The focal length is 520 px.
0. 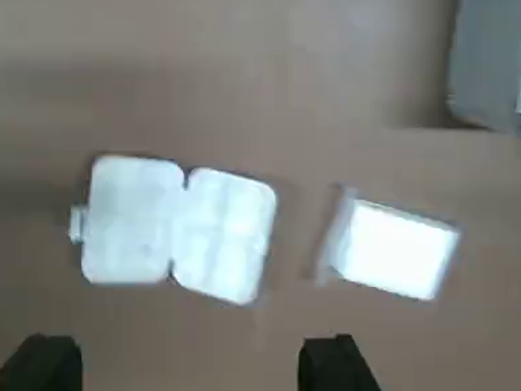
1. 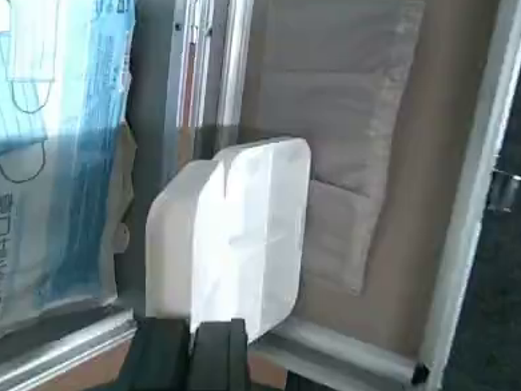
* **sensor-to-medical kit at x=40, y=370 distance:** 25.6 cm
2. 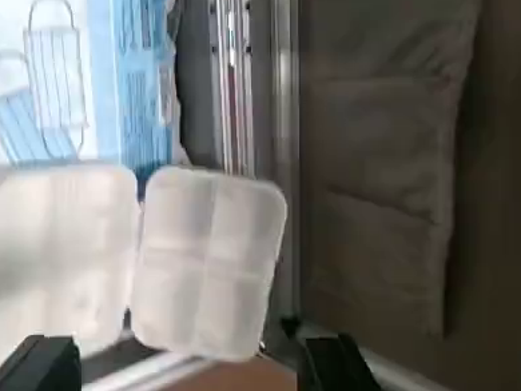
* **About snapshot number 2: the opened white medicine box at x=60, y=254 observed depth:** 26.5 cm
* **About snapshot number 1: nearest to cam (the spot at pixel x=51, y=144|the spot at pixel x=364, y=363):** the spot at pixel x=51, y=144
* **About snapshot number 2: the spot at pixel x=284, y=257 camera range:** 31.3 cm
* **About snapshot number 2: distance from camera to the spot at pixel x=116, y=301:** 28.8 cm
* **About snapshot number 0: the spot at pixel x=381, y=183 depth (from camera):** 46.4 cm
